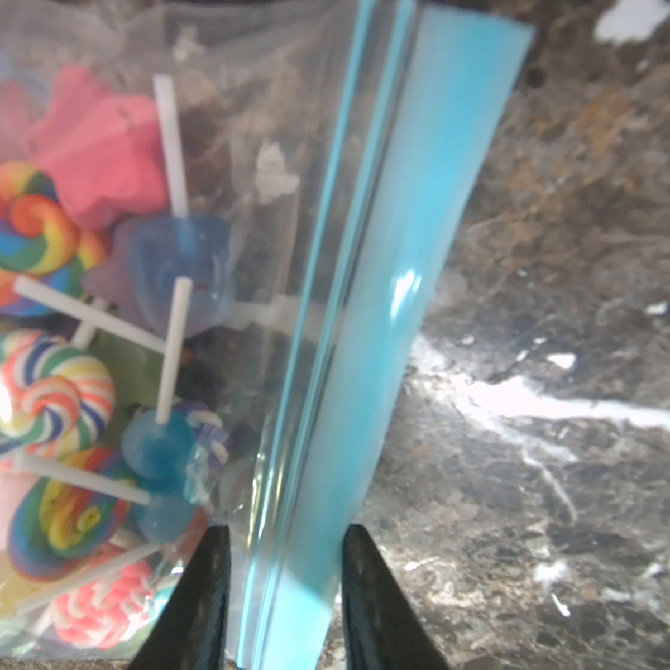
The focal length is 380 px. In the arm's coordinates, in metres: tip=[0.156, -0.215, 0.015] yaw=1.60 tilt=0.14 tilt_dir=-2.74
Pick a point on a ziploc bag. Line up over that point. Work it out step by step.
Ziploc bag: pixel (103, 238)
Going straight down, the gripper lands at: (283, 537)
Offset right in the picture ~ -0.031 m
Offset up in the picture ~ 0.073 m
Picture right, in the arm's axes = (cos(yaw), sin(yaw)) = (cos(1.60), sin(1.60)) = (-0.029, 1.000)
Picture up, in the arm's axes = (-sin(yaw), cos(yaw)) = (-1.000, -0.029)
Move = offset right * picture right + offset up * picture up = -0.031 * (-0.029, 1.000) + 0.073 * (-1.000, -0.029) = (-0.072, -0.033) m
Target = tip + move = (0.156, -0.215) + (-0.072, -0.033) = (0.084, -0.248) m
Distance to move = sqrt((-0.072)**2 + (-0.033)**2) = 0.079 m
Already lined up (within 0.02 m)? 0.079 >= 0.02, so no
